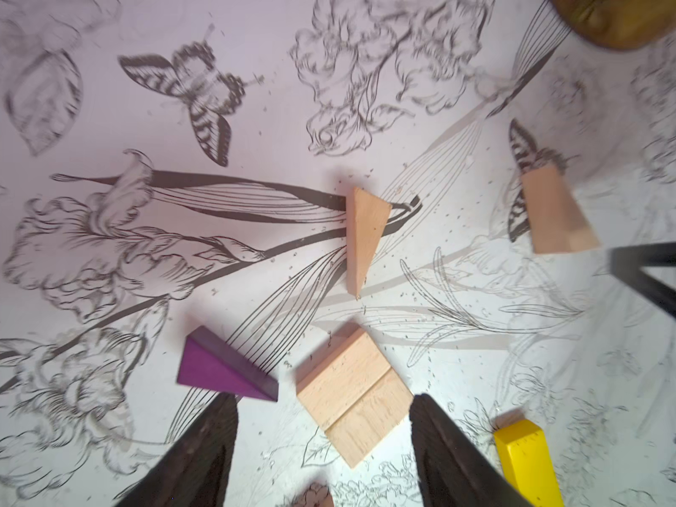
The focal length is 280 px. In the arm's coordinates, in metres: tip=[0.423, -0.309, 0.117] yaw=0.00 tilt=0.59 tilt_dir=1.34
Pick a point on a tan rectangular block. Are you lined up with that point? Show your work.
Tan rectangular block: at (380, 409)
Spot straight below the gripper: (305, 342)
Offset right in the image ~ 0.049 m
Offset up in the image ~ -0.039 m
Image right, in the arm's axes = (cos(yaw), sin(yaw)) = (cos(0.00), sin(0.00)) = (1.000, 0.000)
Image up, in the arm's axes = (-sin(yaw), cos(yaw)) = (0.000, 1.000)
Move = offset right * image right + offset up * image up = 0.049 * (1.000, 0.000) + (-0.039) * (0.000, 1.000) = (0.049, -0.039) m
New position = tip + move = (0.423, -0.309) + (0.049, -0.039) = (0.472, -0.348) m
Length of the move = sqrt(0.049**2 + (-0.039)**2) = 0.063 m
Lined up (within 0.02 m)? 0.063 >= 0.02, so no
